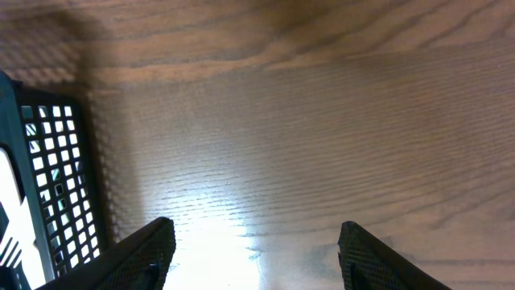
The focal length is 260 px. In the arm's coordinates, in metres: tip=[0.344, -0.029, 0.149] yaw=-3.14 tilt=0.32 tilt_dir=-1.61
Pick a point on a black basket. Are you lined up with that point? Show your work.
Black basket: pixel (43, 138)
Spot straight below the gripper: (253, 162)
Error right in the image ≈ -0.157 m
Error up in the image ≈ 0.027 m
Image right, in the arm's axes = (cos(yaw), sin(yaw)) = (cos(-3.14), sin(-3.14)) = (-1.000, -0.002)
Image up, in the arm's axes = (-sin(yaw), cos(yaw)) = (0.002, -1.000)
Move = error right × image right + error up × image up = -0.157 × (-1.000, -0.002) + 0.027 × (0.002, -1.000) = (0.157, -0.027) m
New position = tip + move = (0.344, -0.029) + (0.157, -0.027) = (0.501, -0.056) m
Length of the move = √(0.157² + (-0.027)²) = 0.159 m
Lined up (within 0.02 m)? 0.159 ≥ 0.02, so no
